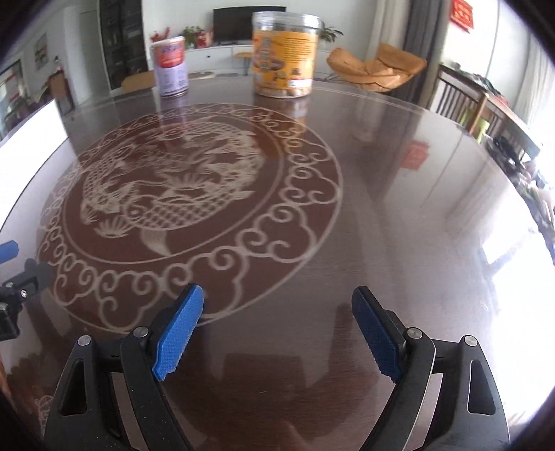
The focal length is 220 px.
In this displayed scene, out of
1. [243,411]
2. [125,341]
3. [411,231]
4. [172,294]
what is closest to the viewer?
[125,341]

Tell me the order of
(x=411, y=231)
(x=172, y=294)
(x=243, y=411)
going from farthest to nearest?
(x=411, y=231) > (x=172, y=294) > (x=243, y=411)

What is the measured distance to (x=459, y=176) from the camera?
236mm

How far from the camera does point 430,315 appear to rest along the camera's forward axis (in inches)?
4.60

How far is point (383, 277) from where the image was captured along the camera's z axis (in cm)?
13.5

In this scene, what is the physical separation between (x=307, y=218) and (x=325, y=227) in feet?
0.048

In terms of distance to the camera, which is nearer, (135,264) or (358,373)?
(358,373)

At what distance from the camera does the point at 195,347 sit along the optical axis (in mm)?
101

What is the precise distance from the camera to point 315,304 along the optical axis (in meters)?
0.123

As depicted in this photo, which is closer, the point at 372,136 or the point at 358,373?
the point at 358,373

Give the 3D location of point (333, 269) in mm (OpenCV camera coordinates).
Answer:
(37, 29, 138)

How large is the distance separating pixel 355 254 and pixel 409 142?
0.243 meters

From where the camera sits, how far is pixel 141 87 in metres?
1.947

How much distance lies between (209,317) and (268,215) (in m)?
0.085

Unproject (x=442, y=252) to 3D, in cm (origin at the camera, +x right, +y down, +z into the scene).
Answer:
(14.6, 2.3, 15.1)

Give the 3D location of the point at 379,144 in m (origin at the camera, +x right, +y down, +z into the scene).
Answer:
(0.135, -0.107, 0.251)

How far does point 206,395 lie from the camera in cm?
8.5

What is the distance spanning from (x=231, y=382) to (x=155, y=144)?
257mm

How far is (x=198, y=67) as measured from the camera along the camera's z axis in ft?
6.907

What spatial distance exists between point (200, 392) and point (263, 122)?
28.2cm

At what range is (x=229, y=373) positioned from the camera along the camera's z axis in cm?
9.5

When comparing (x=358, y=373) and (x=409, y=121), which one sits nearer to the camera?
(x=358, y=373)
